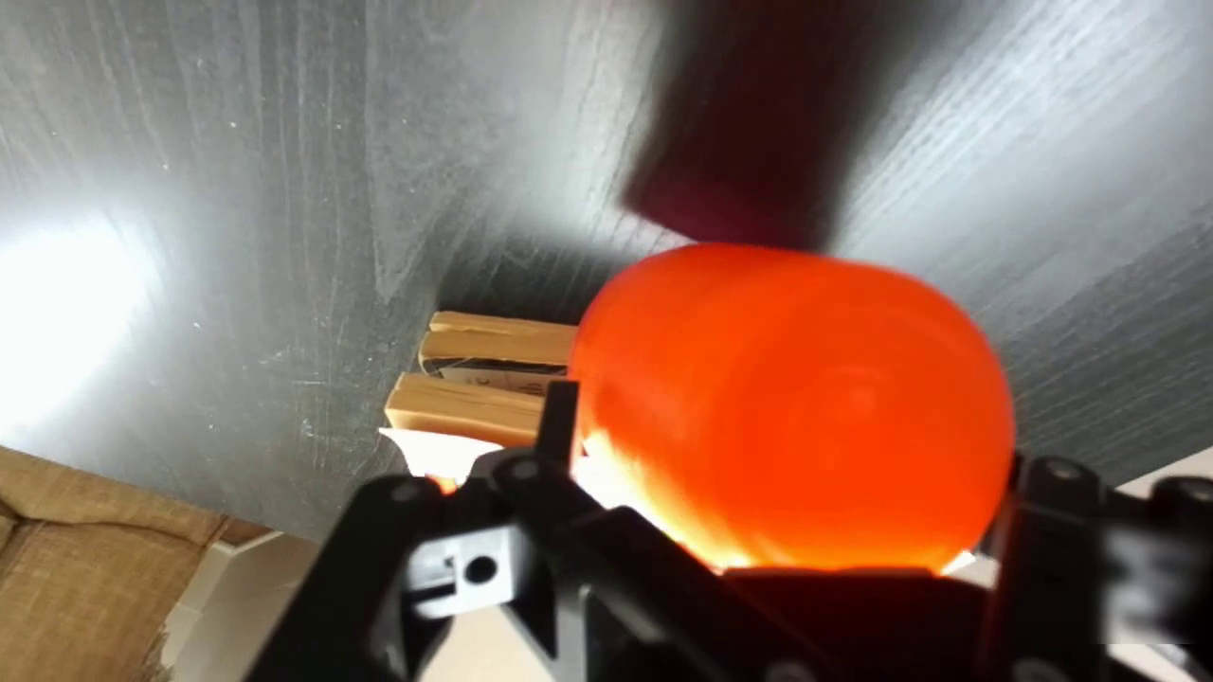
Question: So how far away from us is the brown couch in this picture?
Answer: 39.0 inches.

